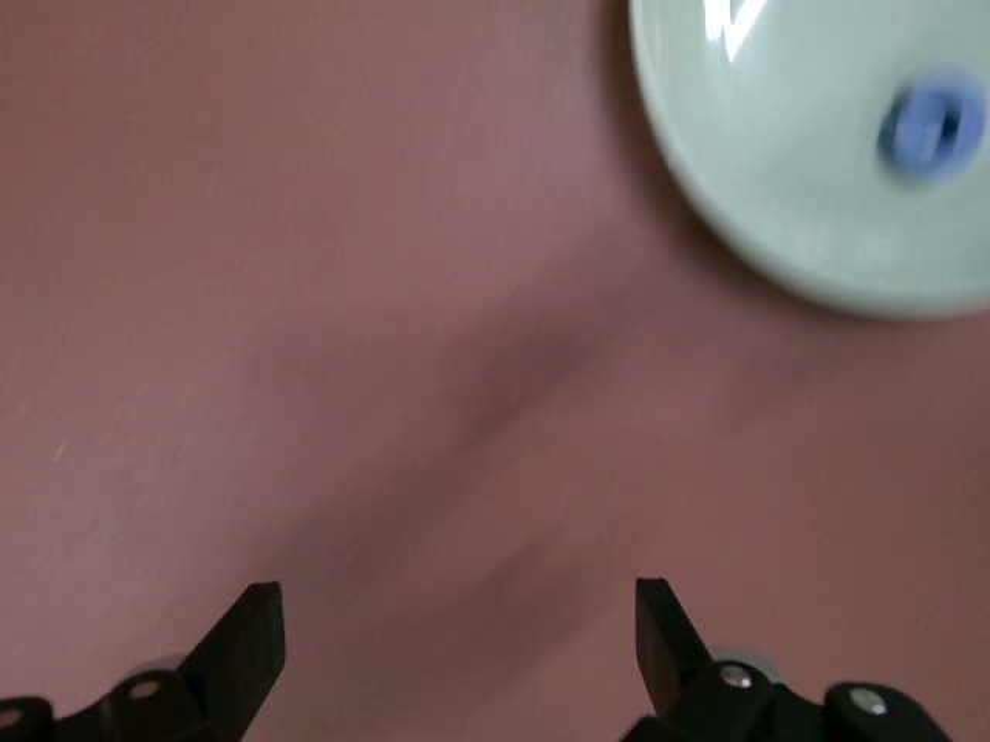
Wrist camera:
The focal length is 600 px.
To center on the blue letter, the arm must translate right.
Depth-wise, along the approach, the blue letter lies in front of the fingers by 5 cm.
